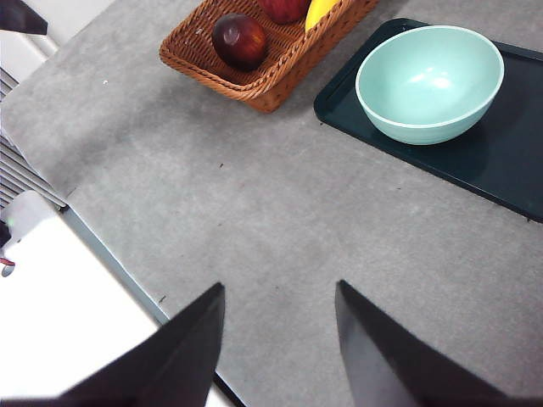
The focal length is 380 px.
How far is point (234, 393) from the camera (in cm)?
31.1
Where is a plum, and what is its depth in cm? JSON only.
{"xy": [240, 41], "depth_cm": 45.2}
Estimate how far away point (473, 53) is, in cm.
34.8
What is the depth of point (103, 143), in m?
0.53
